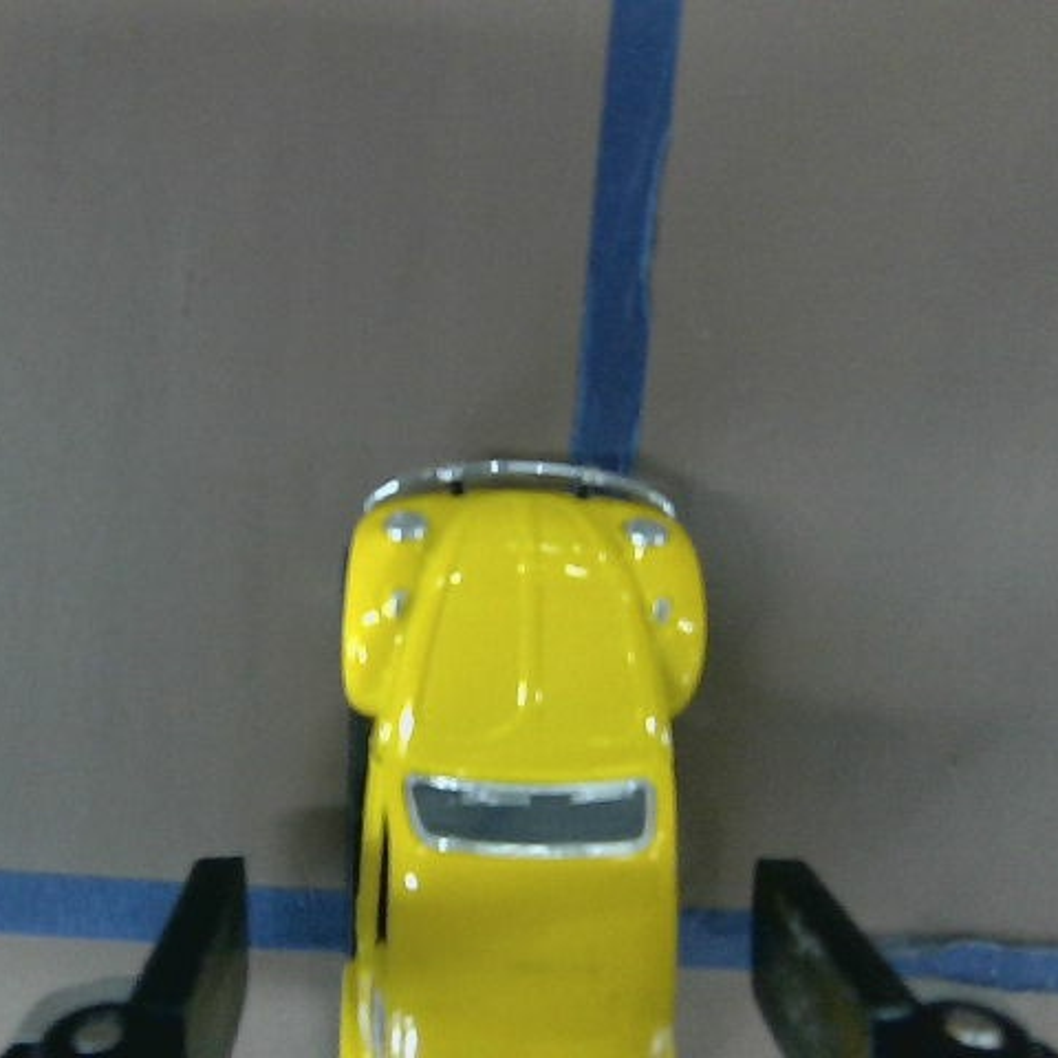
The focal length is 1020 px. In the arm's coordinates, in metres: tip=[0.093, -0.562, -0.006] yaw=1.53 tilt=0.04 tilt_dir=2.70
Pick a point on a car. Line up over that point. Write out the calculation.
Car: pixel (525, 611)
Spot straight below the gripper: (495, 899)
Offset right in the image: about 0.002 m
Offset up in the image: about 0.050 m
Image right, in the arm's axes = (cos(yaw), sin(yaw)) = (cos(1.53), sin(1.53)) = (0.041, 0.999)
Image up, in the arm's axes = (-sin(yaw), cos(yaw)) = (-0.999, 0.041)
Move = offset right * image right + offset up * image up = 0.002 * (0.041, 0.999) + 0.050 * (-0.999, 0.041) = (-0.050, 0.004) m
Goal = tip + move = (0.093, -0.562) + (-0.050, 0.004) = (0.043, -0.558) m
Distance to move = sqrt((-0.050)^2 + 0.004^2) = 0.050 m
Lined up already (within 0.02 m)? 0.050 >= 0.02, so no
